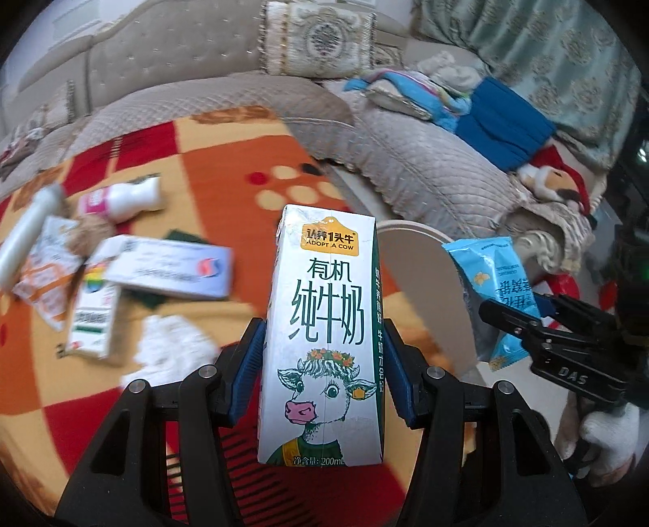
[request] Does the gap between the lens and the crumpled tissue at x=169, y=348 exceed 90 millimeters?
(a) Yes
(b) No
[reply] (a) Yes
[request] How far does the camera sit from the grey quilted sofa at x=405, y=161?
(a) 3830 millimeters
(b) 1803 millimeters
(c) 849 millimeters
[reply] (c) 849 millimeters
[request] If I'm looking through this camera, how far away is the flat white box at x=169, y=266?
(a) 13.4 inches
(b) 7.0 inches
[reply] (b) 7.0 inches
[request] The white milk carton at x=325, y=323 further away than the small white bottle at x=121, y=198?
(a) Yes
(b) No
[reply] (b) No
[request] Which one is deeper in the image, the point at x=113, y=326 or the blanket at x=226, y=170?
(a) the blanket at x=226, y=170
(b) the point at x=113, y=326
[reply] (a) the blanket at x=226, y=170
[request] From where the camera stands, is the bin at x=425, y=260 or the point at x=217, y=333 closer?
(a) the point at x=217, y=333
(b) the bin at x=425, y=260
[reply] (a) the point at x=217, y=333
